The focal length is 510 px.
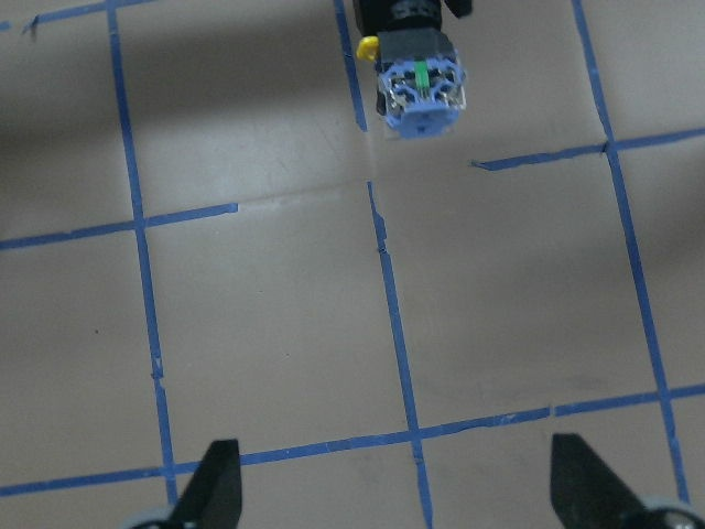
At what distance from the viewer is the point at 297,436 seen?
49.6cm

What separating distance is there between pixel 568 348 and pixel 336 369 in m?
0.225

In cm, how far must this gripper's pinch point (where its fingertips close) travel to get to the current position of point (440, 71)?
25.2

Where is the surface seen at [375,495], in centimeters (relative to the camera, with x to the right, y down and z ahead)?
(1.9, 22.0, 48.8)

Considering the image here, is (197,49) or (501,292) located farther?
(197,49)

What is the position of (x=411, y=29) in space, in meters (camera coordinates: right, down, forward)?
(0.038, -0.157, 0.343)

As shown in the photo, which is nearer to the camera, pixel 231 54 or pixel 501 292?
pixel 501 292

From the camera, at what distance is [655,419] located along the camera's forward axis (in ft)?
1.585

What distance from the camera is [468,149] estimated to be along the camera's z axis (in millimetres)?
514

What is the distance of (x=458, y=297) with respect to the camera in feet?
1.644

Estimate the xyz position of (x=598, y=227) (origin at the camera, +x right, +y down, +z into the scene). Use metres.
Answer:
(0.239, -0.036, 0.502)

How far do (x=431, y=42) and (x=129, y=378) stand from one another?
41.3 cm

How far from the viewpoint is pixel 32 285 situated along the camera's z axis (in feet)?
1.704

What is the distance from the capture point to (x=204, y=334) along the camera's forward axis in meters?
0.508

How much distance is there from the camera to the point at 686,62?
51.2 cm

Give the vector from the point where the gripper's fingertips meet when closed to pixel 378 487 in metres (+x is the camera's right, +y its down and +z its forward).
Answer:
(0.011, 0.155, 0.328)

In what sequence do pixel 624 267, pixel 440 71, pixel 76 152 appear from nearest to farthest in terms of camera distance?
pixel 440 71, pixel 624 267, pixel 76 152

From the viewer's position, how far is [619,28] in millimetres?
519

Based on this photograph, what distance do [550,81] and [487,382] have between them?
308mm

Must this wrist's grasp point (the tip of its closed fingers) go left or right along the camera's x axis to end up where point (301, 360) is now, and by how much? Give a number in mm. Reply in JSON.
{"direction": "left", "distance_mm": 64}

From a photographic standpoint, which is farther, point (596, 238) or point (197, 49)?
point (197, 49)

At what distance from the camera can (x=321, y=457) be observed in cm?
49.3

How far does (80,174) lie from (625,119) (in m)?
0.555

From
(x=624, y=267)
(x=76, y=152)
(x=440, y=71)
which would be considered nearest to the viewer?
(x=440, y=71)

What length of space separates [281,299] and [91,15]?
366 millimetres

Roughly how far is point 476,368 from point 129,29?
1.642 feet

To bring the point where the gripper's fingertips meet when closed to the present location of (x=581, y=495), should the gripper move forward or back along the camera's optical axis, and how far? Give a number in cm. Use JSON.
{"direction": "back", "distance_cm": 3.5}
